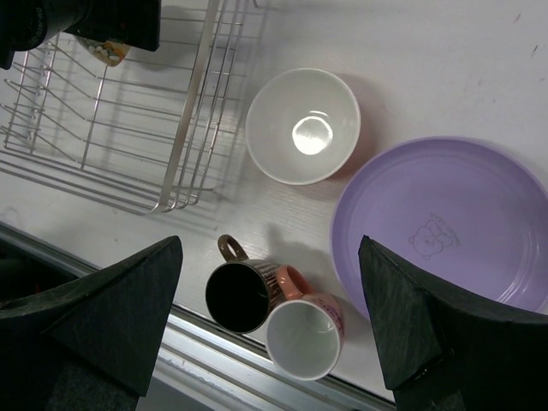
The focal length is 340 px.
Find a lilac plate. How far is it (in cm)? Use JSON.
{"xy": [451, 205], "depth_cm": 33.1}
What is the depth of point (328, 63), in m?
0.383
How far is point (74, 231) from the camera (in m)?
0.504
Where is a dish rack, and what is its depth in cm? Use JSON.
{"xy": [124, 136], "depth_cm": 47.7}
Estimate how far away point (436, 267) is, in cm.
33.5
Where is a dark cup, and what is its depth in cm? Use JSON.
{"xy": [242, 288], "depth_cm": 36.1}
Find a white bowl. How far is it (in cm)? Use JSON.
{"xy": [303, 122], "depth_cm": 38.4}
